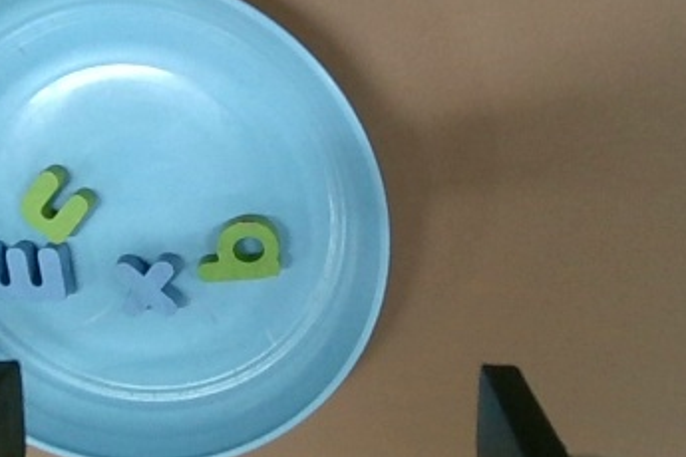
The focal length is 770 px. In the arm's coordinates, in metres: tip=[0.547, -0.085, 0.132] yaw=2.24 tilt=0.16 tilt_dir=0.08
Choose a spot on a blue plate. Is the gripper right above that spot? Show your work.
Blue plate: at (313, 148)
Going straight down, the gripper lands at: (301, 203)
Error right in the picture ~ 0.005 m
Error up in the picture ~ 0.023 m
Picture right, in the arm's axes = (cos(yaw), sin(yaw)) = (cos(2.24), sin(2.24)) = (-0.620, 0.784)
Picture up, in the arm's axes = (-sin(yaw), cos(yaw)) = (-0.784, -0.620)
Move = error right * picture right + error up * picture up = 0.005 * (-0.620, 0.784) + 0.023 * (-0.784, -0.620) = (-0.021, -0.010) m
Target = tip + move = (0.547, -0.085) + (-0.021, -0.010) = (0.526, -0.095) m
Length of the move = sqrt((-0.021)**2 + (-0.010)**2) = 0.023 m
Lined up (within 0.02 m)? 0.023 >= 0.02, so no
